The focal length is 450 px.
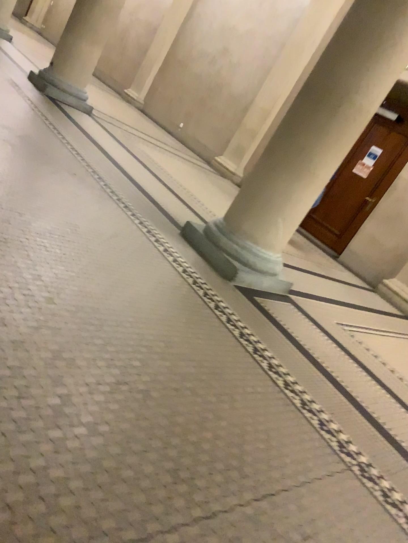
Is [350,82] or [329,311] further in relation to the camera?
[329,311]

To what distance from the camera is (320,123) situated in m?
3.05

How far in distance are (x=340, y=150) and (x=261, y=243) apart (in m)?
0.86

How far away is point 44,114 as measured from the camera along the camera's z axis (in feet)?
15.0

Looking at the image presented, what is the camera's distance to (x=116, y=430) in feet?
4.39

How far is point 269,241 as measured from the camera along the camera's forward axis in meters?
3.39

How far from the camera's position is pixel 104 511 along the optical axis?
1093 millimetres

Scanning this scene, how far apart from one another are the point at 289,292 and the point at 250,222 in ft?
2.42

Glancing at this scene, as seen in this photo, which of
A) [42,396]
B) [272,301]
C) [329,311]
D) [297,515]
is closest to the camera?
[42,396]

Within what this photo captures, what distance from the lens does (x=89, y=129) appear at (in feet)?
16.2

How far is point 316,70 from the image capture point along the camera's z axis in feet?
10.1

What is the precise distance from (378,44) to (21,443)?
9.87 ft

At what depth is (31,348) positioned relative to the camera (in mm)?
1461

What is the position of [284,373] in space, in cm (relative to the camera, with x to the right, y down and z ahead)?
(42, 55, 232)

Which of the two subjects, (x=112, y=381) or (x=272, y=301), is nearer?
(x=112, y=381)

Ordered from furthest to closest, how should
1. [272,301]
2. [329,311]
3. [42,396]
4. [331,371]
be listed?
[329,311]
[272,301]
[331,371]
[42,396]

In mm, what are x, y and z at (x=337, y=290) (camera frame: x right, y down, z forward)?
(1387, 257, 4672)

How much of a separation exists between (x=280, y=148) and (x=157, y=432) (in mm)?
2369

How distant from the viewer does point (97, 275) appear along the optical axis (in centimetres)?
216

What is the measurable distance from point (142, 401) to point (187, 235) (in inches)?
82.3

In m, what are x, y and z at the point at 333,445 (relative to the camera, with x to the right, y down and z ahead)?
(0.55, 0.77, 1.93)

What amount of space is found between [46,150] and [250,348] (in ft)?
7.51
